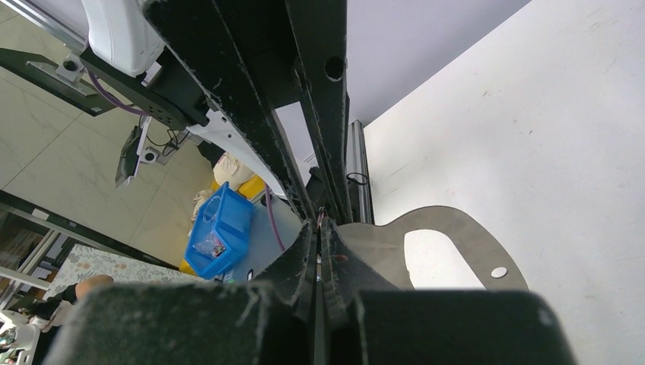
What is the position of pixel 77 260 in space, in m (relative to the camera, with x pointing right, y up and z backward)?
(-1.642, -0.501, -2.171)

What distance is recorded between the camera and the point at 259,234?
88.8 cm

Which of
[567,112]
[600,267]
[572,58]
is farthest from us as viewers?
[572,58]

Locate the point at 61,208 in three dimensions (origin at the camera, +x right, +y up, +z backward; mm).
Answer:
(-1869, -166, -2320)

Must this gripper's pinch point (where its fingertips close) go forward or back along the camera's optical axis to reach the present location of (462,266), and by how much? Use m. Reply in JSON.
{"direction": "forward", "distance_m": 0.260}

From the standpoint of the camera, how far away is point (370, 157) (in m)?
0.70

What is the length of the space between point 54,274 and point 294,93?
9.813 ft

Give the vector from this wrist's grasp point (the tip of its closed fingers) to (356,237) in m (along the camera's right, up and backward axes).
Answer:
(0.017, -0.007, -0.005)

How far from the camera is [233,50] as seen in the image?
114 mm

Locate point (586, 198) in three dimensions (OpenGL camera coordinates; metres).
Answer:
(0.282, -0.014, -0.348)

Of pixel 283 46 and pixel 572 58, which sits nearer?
pixel 283 46

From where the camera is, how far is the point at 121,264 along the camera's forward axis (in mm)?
2329

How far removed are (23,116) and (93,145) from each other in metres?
0.46

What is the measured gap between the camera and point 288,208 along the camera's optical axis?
2.773 ft

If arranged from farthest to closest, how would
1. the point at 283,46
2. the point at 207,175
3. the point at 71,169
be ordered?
the point at 207,175 → the point at 71,169 → the point at 283,46

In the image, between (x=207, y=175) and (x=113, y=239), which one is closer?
(x=113, y=239)

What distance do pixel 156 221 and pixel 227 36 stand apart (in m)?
2.95

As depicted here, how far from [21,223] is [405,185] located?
286.0cm

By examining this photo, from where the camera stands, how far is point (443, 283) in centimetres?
41.6

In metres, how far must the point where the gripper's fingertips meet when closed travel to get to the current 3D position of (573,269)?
0.31

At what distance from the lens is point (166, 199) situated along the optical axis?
2.84 meters

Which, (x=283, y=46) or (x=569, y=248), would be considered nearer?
(x=283, y=46)

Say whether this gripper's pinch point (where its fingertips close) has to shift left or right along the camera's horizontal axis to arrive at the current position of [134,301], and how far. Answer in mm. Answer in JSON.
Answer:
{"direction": "left", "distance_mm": 17}

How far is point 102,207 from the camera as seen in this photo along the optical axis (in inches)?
97.95

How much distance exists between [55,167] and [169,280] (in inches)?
45.94

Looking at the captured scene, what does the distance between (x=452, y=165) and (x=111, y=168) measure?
2850mm

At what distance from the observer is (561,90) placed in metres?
0.44
